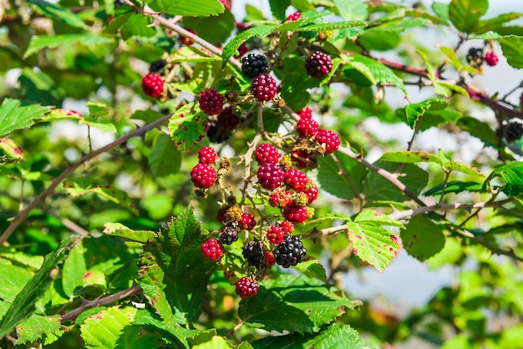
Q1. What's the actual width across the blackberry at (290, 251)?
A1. about 0.7 in

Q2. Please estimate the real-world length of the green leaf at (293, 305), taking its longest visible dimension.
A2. about 3.1 in

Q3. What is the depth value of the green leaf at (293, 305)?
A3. about 21.5 in

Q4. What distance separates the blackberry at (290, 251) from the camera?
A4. about 18.8 in

